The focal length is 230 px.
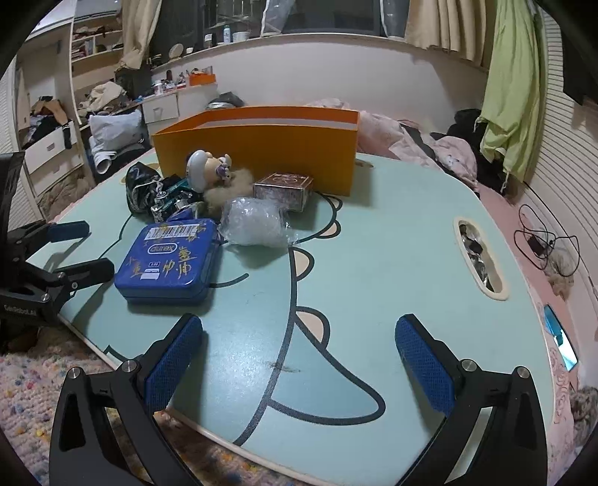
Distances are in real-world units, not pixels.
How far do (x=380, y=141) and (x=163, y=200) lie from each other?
53.9cm

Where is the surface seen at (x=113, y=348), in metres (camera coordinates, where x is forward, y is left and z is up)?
(0.093, 0.107, -0.056)

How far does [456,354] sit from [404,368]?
1.39 inches

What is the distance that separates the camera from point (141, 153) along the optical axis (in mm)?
1277

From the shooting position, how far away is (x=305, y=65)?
3.399 feet

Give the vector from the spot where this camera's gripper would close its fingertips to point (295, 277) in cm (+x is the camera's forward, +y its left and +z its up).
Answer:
(1.0, 0.2, 2.1)

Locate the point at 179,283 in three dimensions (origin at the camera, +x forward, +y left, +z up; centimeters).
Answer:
(10.8, 6.1, -1.7)

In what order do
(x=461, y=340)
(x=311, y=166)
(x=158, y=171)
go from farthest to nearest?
(x=158, y=171) → (x=311, y=166) → (x=461, y=340)

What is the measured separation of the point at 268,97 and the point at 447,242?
1.497 m

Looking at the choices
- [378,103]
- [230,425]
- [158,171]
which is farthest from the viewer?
[378,103]

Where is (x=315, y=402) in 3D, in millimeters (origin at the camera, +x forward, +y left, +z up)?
(85, -8, -65)

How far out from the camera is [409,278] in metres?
0.138

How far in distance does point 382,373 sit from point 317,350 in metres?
0.034

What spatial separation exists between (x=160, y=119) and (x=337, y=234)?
1.583 m

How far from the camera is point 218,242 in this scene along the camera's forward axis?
0.505ft

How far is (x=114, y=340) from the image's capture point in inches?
3.82

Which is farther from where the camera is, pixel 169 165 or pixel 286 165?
pixel 169 165

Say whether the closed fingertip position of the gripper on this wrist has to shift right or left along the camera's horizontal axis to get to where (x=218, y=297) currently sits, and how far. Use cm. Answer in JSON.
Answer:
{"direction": "left", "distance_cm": 4.7}

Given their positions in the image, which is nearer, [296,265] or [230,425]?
[230,425]

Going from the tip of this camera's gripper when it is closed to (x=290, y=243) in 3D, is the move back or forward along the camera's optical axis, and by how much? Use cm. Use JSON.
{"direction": "forward", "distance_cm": 3.2}

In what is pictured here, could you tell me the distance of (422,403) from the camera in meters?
0.080

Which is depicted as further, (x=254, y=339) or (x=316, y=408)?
(x=254, y=339)

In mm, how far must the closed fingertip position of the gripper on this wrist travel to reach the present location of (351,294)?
32

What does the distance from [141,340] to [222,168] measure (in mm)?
134

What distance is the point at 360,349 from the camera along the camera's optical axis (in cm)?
10.4

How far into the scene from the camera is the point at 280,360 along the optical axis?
10.0cm

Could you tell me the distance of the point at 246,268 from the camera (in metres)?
0.144
